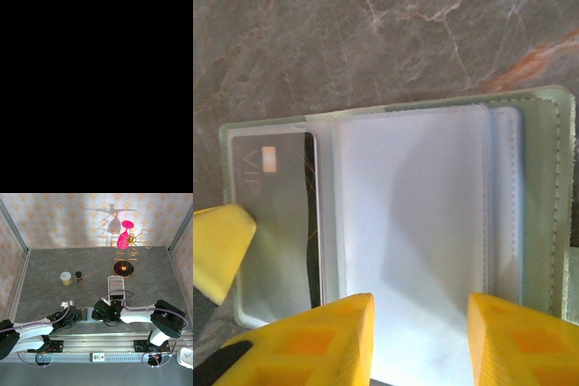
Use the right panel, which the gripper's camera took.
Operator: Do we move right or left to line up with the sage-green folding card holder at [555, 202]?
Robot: Pretty sure it's right.
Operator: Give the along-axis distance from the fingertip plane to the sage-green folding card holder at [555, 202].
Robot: 0.005 metres along the approach axis.
